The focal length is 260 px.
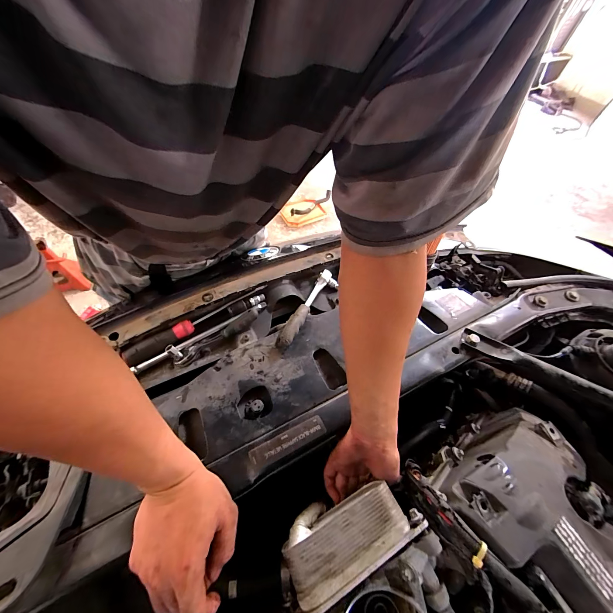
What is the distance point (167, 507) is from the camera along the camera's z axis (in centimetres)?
25.7

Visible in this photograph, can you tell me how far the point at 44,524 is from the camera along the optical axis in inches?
10.59

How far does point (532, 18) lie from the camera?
0.460 feet

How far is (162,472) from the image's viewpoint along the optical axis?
248 millimetres

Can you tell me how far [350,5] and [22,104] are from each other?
17.1 centimetres

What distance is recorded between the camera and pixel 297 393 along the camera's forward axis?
0.379 m

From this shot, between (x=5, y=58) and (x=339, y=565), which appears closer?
(x=5, y=58)

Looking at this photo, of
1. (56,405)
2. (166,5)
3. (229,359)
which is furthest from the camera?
(229,359)

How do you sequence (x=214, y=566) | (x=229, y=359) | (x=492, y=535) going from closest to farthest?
(x=214, y=566) → (x=492, y=535) → (x=229, y=359)

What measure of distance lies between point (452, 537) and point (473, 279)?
0.507m

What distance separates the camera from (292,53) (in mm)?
147

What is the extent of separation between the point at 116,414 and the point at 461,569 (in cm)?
40.0

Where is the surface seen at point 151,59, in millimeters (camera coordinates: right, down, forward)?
(-76, -122, 129)

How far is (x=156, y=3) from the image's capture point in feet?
0.367

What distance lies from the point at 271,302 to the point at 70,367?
13.11 inches

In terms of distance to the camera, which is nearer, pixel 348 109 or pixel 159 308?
pixel 348 109

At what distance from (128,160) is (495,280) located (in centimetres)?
68.9

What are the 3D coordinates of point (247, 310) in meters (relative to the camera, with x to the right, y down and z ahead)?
(-0.106, 0.007, 0.470)

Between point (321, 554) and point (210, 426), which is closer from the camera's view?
point (321, 554)

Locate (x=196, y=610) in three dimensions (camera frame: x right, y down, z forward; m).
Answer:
(-0.096, 0.264, 0.228)

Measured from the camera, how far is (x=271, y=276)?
516 mm

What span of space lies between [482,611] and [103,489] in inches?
17.53

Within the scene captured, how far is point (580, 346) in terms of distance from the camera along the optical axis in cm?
48.1
